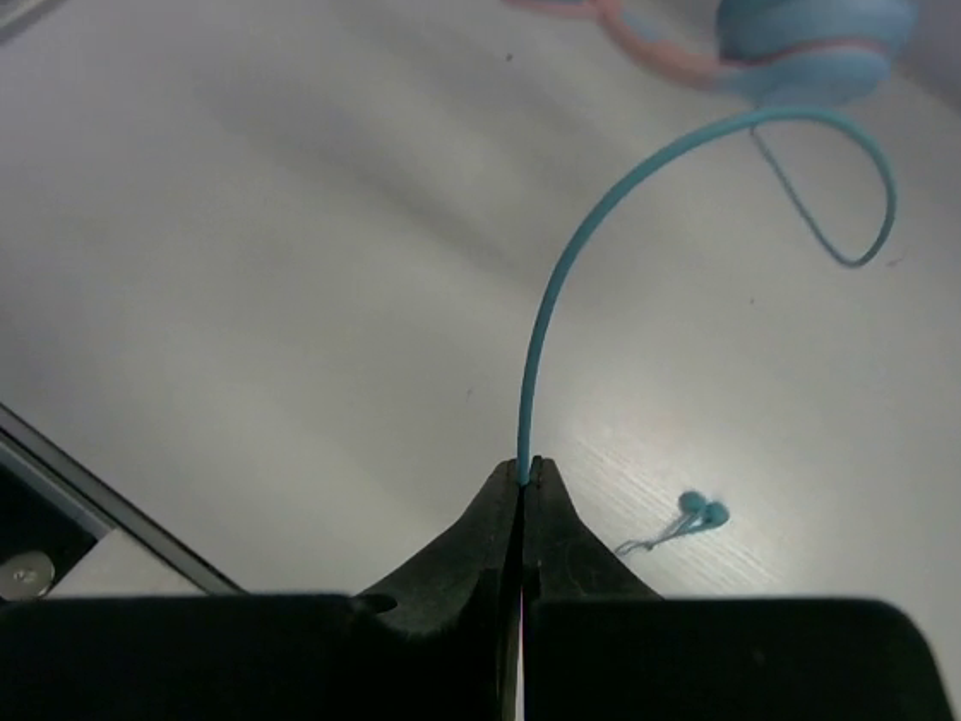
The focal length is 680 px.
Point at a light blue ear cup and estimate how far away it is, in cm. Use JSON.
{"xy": [775, 17], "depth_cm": 30.7}
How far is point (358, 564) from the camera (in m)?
0.433
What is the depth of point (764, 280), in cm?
54.8
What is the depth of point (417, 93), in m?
0.541
